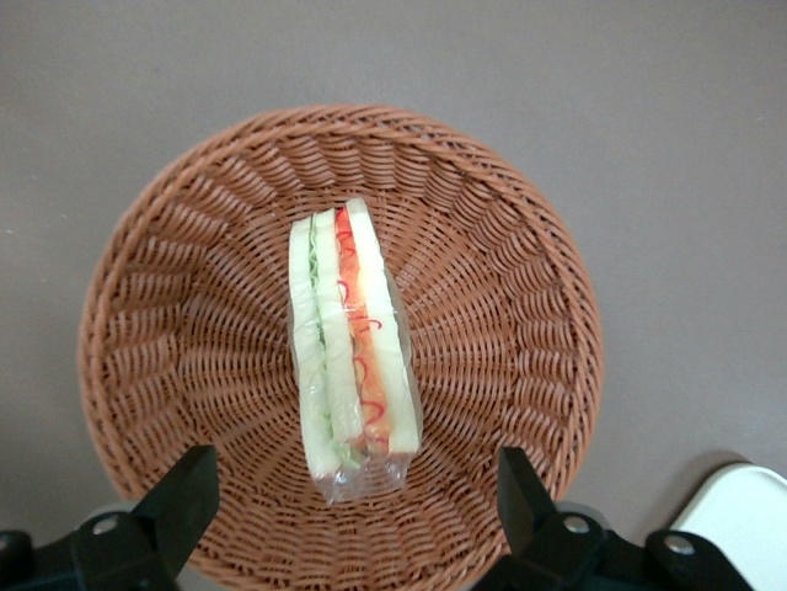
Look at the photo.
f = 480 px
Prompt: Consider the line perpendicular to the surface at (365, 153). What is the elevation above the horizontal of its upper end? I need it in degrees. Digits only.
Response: 34

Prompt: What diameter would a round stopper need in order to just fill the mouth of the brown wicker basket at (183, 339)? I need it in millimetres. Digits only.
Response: 267

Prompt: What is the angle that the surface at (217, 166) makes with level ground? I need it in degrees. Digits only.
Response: 56

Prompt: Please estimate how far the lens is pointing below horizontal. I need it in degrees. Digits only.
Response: 84

